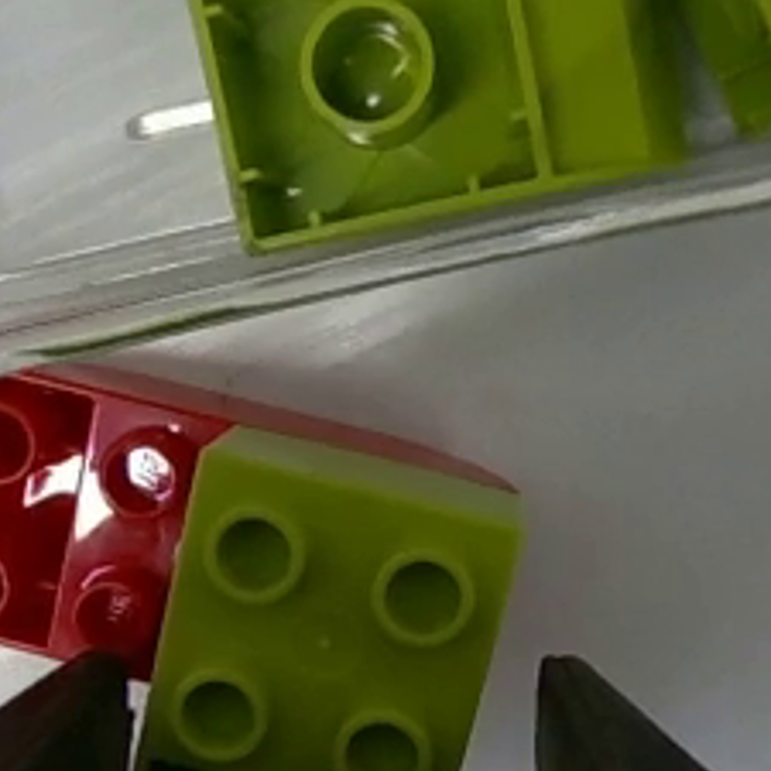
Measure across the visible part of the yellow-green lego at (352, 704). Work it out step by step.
Physical size ≈ 3.0 cm
Edges: (158, 656), (471, 734)
Size in pixels = √((471 - 158)² + (734 - 656)²) = 323 px
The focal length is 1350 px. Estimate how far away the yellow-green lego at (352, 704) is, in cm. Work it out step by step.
Depth = focal length · physical size / size in pixels = 1350 · 3.0 / 323 = 12.5 cm
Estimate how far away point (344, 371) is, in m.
0.16
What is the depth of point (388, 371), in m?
0.16
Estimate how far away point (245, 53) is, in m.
0.13
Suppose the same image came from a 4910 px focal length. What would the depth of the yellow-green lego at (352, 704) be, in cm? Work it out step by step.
Depth = focal length · physical size / size in pixels = 4910 · 3.0 / 323 = 45.6 cm
